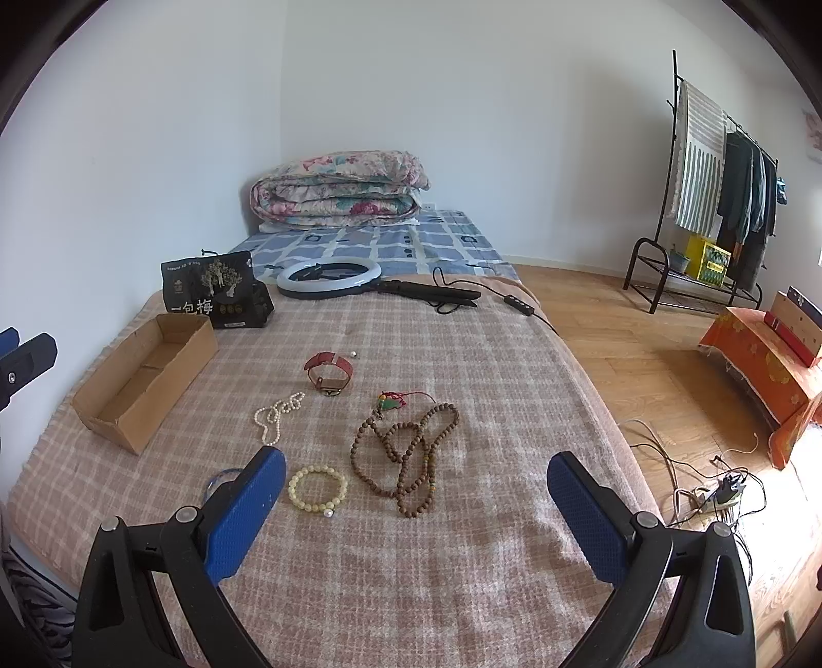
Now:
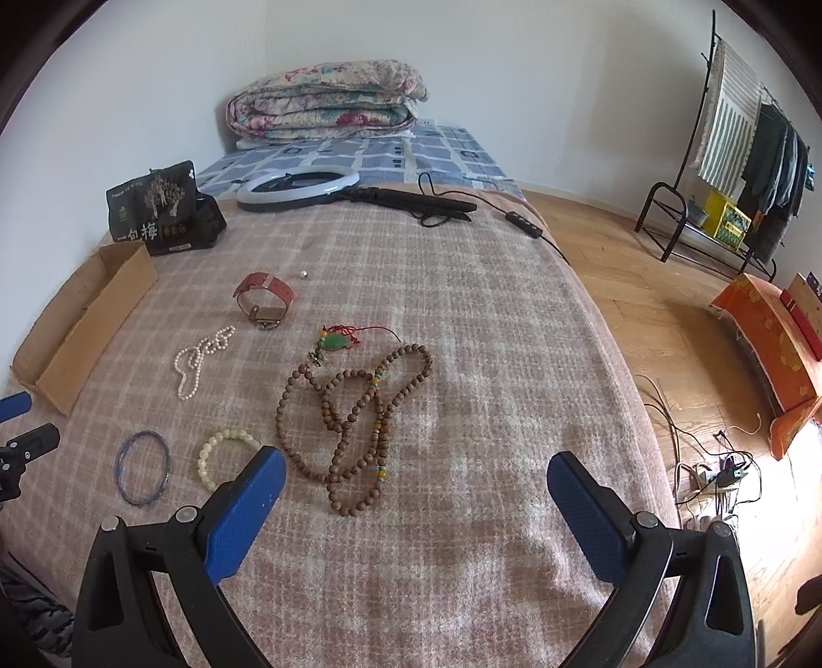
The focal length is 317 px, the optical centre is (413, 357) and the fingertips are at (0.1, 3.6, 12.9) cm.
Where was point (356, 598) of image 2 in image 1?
[421, 573]
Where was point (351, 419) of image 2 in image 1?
[408, 453]
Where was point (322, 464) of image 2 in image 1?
[389, 485]
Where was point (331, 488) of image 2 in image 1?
[400, 500]
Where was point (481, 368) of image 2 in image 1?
[494, 417]
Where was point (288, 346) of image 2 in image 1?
[351, 407]
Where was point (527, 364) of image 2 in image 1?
[526, 412]
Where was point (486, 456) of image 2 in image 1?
[502, 473]
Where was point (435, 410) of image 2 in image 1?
[464, 447]
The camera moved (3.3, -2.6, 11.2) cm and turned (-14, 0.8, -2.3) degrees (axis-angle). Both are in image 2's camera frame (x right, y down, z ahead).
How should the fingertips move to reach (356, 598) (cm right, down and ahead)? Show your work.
Match in image 1: (421, 573)
Lens distortion: too large to triangulate
Depth ≈ 15.6 cm
Right of the camera ≈ -3.6 cm
Down from the camera ≈ 15.3 cm
From the fingertips = (right, down, depth) - fingertips = (-3.6, 15.3, 15.6) - (0.1, 3.6, 12.9) = (-3.7, 11.7, 2.7) cm
If I closed now, would that point be between the fingertips? no
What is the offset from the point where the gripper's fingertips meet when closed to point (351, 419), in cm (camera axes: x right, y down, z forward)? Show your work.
Match in image 1: (408, 453)
Lens distortion: small
Without the rotation = (408, 453) rotated by (14, -0.8, 2.3) degrees = (402, 372)
Parallax in x = 402 - 351 = 51 px
Pixels from centre = 402 - 413 = -11 px
Depth = (focal length · move right - pixels from centre · move ahead) / parallax = (317 · 3.3 - (-11) · 11.2) / 51 = (1046.1 - (-123.2)) / 51 = 1169.3 / 51 = 22.9 cm
Right of the camera ≈ -4.6 cm
Down from the camera ≈ 4.6 cm
From the fingertips = (right, down, depth) - fingertips = (-4.6, 4.6, 22.9) - (0.1, 3.6, 12.9) = (-4.7, 1.0, 10.0) cm
If I closed now, would that point be between the fingertips? no
